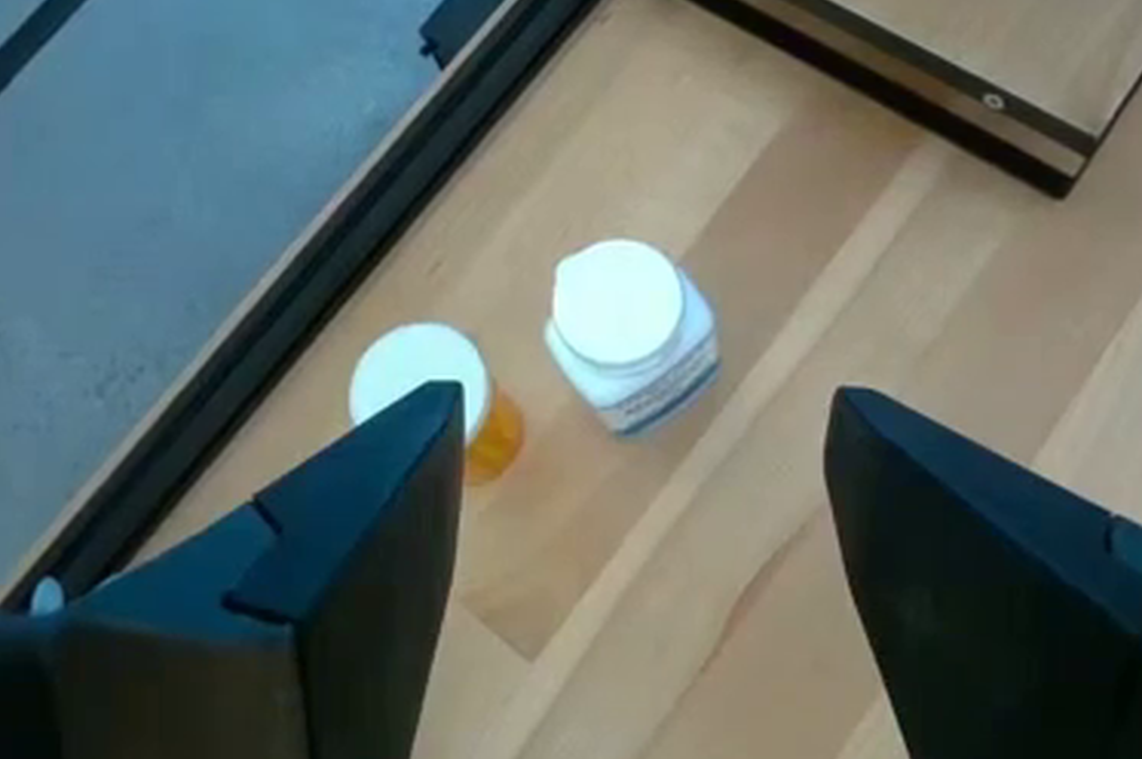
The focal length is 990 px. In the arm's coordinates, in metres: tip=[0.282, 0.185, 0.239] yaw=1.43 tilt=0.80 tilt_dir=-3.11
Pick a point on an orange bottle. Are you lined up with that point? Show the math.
Orange bottle: at (402, 362)
Going straight down, the gripper lands at: (719, 628)
Offset right in the picture ≈ -0.093 m
Offset up in the picture ≈ 0.076 m
Picture right, in the arm's axes = (cos(yaw), sin(yaw)) = (cos(1.43), sin(1.43)) = (0.140, 0.990)
Picture up, in the arm's axes = (-sin(yaw), cos(yaw)) = (-0.990, 0.140)
Move = offset right × picture right + offset up × picture up = -0.093 × (0.140, 0.990) + 0.076 × (-0.990, 0.140) = (-0.088, -0.081) m
Goal = tip + move = (0.282, 0.185) + (-0.088, -0.081) = (0.194, 0.104) m
Distance to move = √((-0.088)² + (-0.081)²) = 0.120 m
Lined up (within 0.02 m)? 0.120 ≥ 0.02, so no
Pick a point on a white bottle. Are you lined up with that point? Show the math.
White bottle: at (632, 335)
Going straight down, the gripper lands at: (719, 628)
Offset right in the picture ≈ -0.018 m
Offset up in the picture ≈ 0.074 m
Picture right, in the arm's axes = (cos(yaw), sin(yaw)) = (cos(1.43), sin(1.43)) = (0.140, 0.990)
Picture up, in the arm's axes = (-sin(yaw), cos(yaw)) = (-0.990, 0.140)
Move = offset right × picture right + offset up × picture up = -0.018 × (0.140, 0.990) + 0.074 × (-0.990, 0.140) = (-0.076, -0.007) m
Goal = tip + move = (0.282, 0.185) + (-0.076, -0.007) = (0.206, 0.178) m
Distance to move = √((-0.076)² + (-0.007)²) = 0.076 m
Lined up (within 0.02 m)? 0.076 ≥ 0.02, so no
